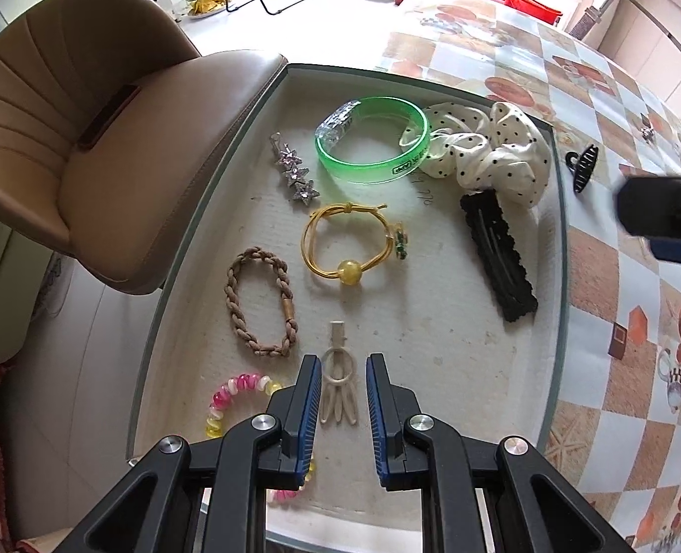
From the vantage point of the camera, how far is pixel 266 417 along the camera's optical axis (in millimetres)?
77

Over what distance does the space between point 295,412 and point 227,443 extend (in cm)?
2.2

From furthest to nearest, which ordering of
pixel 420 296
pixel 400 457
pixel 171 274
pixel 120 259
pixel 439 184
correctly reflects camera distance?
1. pixel 120 259
2. pixel 439 184
3. pixel 420 296
4. pixel 171 274
5. pixel 400 457

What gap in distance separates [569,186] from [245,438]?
0.27 metres

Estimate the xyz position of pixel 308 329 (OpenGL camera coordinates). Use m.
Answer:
(-0.017, -0.029, -0.166)

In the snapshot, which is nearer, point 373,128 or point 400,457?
point 400,457

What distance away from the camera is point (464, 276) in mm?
171

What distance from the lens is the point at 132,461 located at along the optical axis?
4.60 inches

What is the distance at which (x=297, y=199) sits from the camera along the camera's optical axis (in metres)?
0.19

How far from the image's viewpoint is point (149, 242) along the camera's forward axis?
0.34m

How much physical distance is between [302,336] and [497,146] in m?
0.17

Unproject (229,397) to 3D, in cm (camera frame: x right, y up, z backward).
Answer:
(-6.2, -6.7, -15.4)

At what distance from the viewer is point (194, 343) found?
0.16 meters

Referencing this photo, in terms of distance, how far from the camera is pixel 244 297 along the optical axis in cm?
17.3

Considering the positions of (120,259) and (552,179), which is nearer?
(552,179)

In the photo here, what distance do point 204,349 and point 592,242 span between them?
11.17 inches

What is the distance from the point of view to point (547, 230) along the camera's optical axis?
6.56 inches

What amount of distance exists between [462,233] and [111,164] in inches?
20.74

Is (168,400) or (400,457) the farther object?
(168,400)

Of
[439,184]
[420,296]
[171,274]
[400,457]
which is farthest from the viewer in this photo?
[439,184]

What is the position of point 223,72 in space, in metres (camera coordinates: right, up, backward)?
(-0.207, 0.361, -0.428)

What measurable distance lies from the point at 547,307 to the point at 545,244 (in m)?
0.04

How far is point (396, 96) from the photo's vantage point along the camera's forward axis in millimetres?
195
